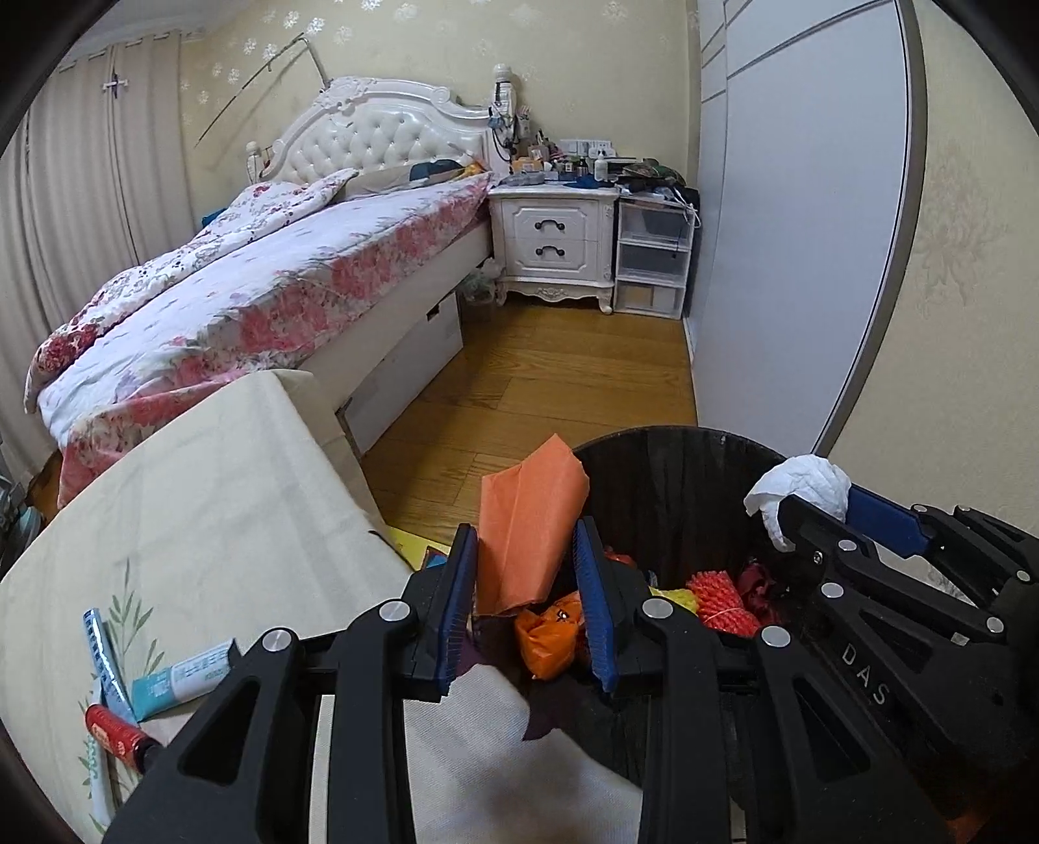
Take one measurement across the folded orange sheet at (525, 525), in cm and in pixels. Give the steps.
Actual size ≈ 3.0 cm
Edges: (477, 521), (573, 529)
Size in pixels = √((573 - 477)² + (529 - 521)²) = 96 px
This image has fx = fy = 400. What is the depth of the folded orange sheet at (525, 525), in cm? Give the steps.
Distance = focal length · actual size / size in pixels = 400 · 3.0 / 96 = 12.5 cm
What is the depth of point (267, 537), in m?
0.17
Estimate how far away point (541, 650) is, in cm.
23.1
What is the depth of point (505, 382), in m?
1.33
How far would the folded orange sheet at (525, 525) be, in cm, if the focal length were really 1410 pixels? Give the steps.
Distance = focal length · actual size / size in pixels = 1410 · 3.0 / 96 = 44.1 cm
